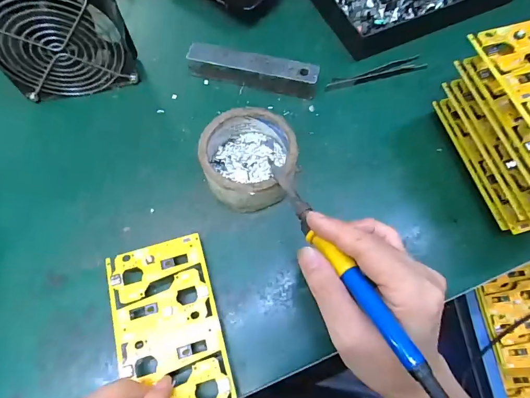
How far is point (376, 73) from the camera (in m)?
0.395
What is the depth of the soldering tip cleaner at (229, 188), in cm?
33.3
